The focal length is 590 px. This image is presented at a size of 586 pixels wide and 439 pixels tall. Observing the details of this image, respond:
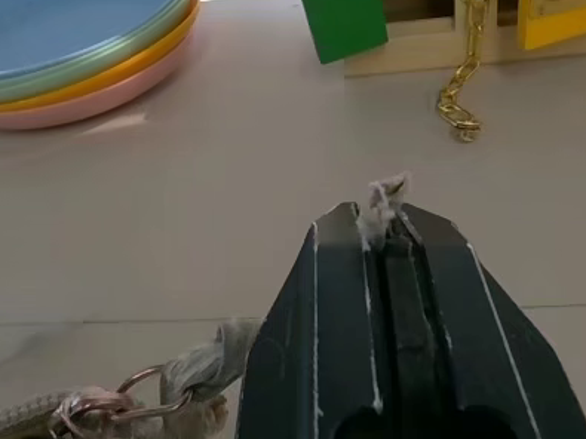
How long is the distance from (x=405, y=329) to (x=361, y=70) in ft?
1.117

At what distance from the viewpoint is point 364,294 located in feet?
0.225

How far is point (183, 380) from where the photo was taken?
0.109 metres

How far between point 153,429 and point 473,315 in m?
0.070

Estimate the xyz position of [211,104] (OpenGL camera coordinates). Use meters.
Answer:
(-0.055, 0.078, -0.393)

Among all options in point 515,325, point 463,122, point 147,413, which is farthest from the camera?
point 463,122

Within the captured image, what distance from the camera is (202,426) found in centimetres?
11.6

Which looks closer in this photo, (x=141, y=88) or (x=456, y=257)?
(x=456, y=257)

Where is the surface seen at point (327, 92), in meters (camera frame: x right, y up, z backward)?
(0.022, 0.083, -0.378)

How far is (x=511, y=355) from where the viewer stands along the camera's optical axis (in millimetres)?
62

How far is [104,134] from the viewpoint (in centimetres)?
38.2

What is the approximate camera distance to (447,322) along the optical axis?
0.213ft

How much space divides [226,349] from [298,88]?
30.4 centimetres

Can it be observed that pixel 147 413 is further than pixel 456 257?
Yes

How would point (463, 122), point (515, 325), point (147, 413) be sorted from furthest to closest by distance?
1. point (463, 122)
2. point (147, 413)
3. point (515, 325)

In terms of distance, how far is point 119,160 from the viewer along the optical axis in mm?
355

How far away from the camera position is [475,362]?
61 mm

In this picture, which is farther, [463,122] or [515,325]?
[463,122]

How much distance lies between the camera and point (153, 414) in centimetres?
11.0

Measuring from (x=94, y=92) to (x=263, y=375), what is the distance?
34.5cm

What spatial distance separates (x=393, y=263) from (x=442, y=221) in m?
0.012

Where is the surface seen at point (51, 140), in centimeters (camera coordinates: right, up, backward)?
(-15.9, 5.3, -38.8)

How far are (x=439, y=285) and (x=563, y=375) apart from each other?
0.62 inches
